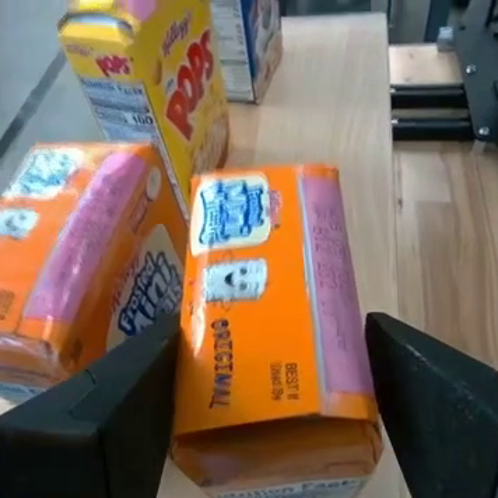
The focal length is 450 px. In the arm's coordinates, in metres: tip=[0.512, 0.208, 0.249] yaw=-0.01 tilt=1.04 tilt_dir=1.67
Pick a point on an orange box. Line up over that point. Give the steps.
Orange box: pixel (279, 441)
Spot straight below the gripper: (281, 334)
Error right in the image ≈ -0.001 m
Error up in the image ≈ -0.029 m
Image right, in the arm's axes = (cos(yaw), sin(yaw)) = (cos(-0.01), sin(-0.01)) = (1.000, -0.010)
Image up, in the arm's axes = (-sin(yaw), cos(yaw)) = (0.010, 1.000)
Move = error right · image right + error up · image up = -0.001 · (1.000, -0.010) + (-0.029) · (0.010, 1.000) = (-0.001, -0.029) m
Target = tip + move = (0.512, 0.208) + (-0.001, -0.029) = (0.511, 0.179) m
Length of the move = √((-0.001)² + (-0.029)²) = 0.029 m
Lined up before moving (within 0.02 m)? 0.029 ≥ 0.02, so no
